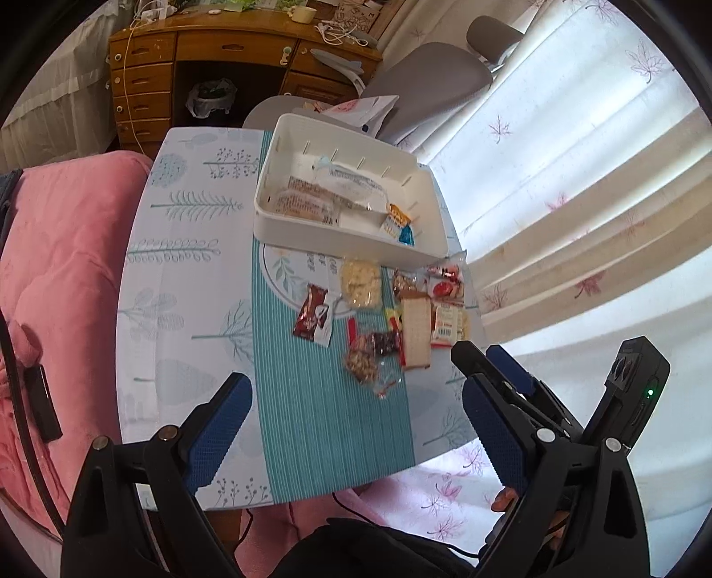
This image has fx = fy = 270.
Prompt: Is the spot at (159, 194) less than 60 centimeters out from the lens?
Response: yes

Prompt: Is the spot at (394, 511) less than 30 centimeters out from the lens?
Response: no

Prompt: Is the spot at (346, 377) less than 60 centimeters out from the lens?
Response: yes

Prompt: Is the spot at (148, 417) less than 40 centimeters out from the lens?
Response: yes

Prompt: Is the spot at (293, 243) less than 20 centimeters out from the lens?
Response: no

Prompt: Is the spot at (422, 105) less than 30 centimeters out from the lens?
Response: no

Prompt: What is the distance between the camera and the spot at (397, 256) (centimeters)?
Response: 44.1 centimeters

Prompt: How far would I have to move to get from the spot at (159, 194) to the spot at (394, 511) in a straight line (centimeters)?
Response: 101.5 centimeters

